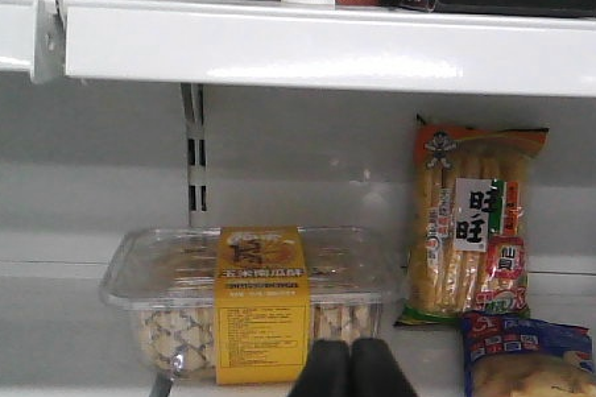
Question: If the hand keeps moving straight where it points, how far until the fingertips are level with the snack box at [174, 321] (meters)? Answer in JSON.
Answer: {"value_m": 0.347}

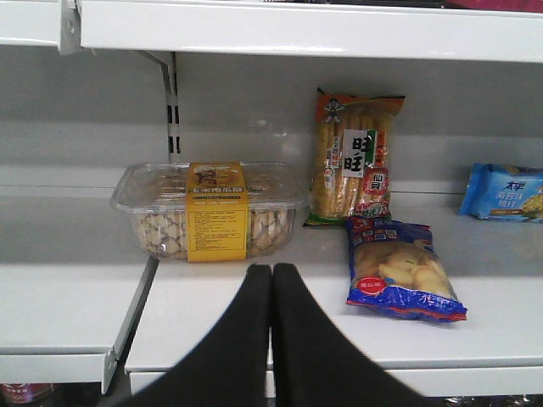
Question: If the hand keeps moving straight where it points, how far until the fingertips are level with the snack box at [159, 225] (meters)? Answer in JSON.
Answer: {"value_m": 0.357}

